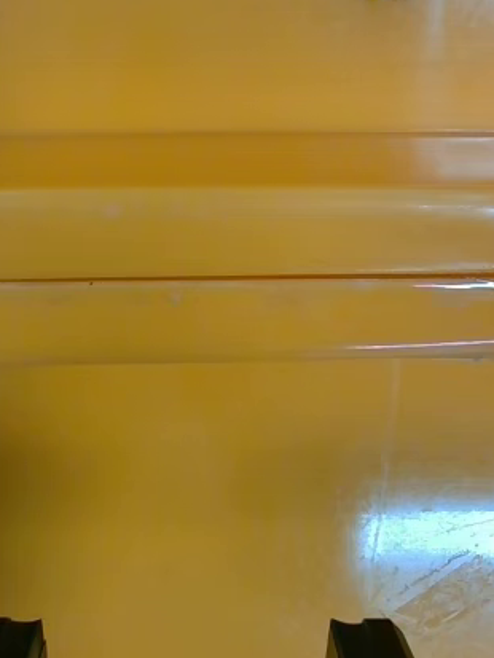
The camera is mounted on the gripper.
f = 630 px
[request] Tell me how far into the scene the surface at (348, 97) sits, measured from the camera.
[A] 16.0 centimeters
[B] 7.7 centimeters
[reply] A
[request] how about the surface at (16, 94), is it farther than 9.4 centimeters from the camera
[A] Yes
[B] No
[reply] A
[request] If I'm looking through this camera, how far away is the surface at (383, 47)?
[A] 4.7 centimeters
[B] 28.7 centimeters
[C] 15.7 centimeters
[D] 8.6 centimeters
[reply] C
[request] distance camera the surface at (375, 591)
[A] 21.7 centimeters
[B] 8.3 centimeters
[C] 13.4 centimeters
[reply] A
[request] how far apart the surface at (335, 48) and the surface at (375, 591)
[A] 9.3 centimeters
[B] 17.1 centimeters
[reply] B
